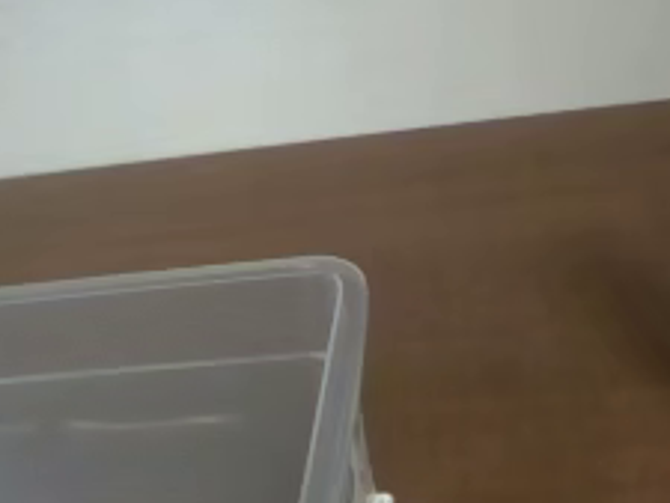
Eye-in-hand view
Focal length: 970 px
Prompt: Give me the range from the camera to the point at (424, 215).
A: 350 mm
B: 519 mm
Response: B

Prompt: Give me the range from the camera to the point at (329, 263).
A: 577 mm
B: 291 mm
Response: B

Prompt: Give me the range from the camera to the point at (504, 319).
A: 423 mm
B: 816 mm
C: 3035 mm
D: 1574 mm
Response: A

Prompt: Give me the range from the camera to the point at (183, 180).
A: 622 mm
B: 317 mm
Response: A

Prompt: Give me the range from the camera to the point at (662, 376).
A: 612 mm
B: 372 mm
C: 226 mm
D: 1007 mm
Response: B

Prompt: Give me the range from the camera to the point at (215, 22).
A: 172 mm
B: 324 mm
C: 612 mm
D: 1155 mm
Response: C

